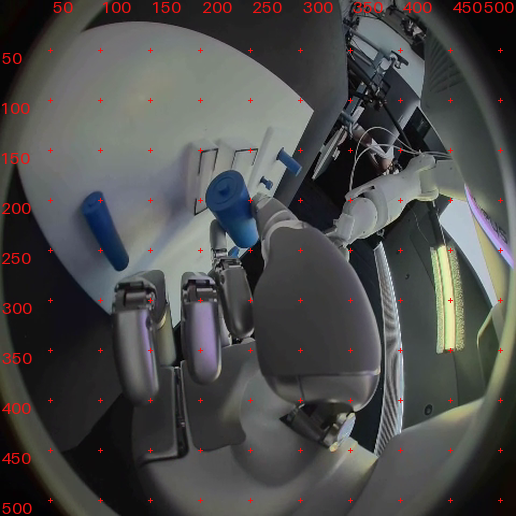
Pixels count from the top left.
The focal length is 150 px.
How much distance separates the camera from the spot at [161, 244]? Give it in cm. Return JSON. {"value_cm": 13.4}
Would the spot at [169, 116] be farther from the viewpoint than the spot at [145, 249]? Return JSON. {"value": false}
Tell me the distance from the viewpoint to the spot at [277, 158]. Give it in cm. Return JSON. {"value_cm": 22.4}
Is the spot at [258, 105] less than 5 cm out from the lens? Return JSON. {"value": false}
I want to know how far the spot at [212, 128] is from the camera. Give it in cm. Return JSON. {"value_cm": 10.1}
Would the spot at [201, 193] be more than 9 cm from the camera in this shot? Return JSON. {"value": true}
